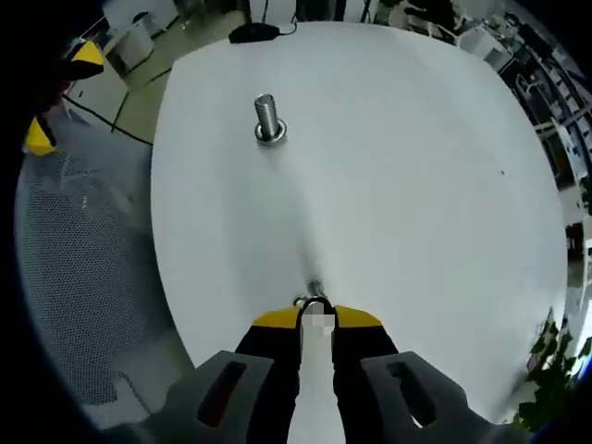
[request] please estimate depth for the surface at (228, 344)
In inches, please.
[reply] 6.9 in
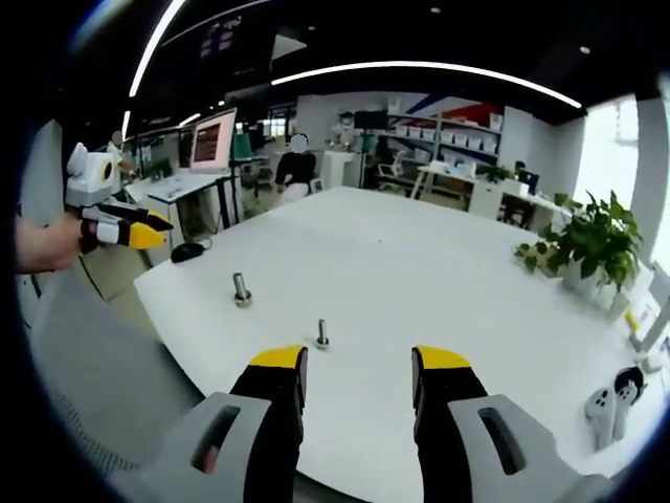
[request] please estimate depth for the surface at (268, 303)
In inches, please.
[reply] 15.7 in
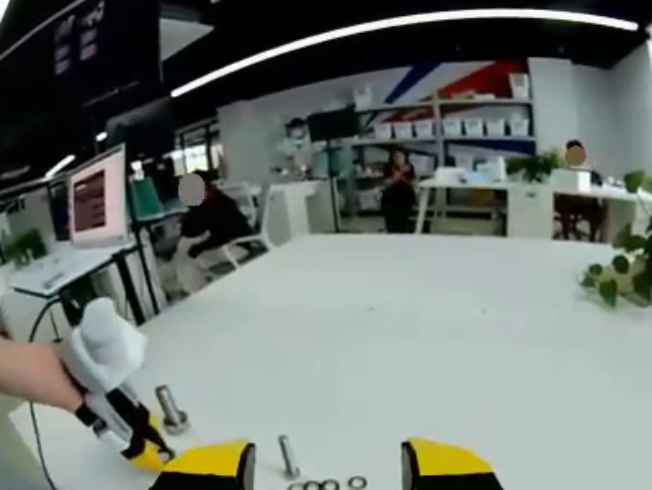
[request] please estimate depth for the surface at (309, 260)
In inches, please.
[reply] 40.9 in
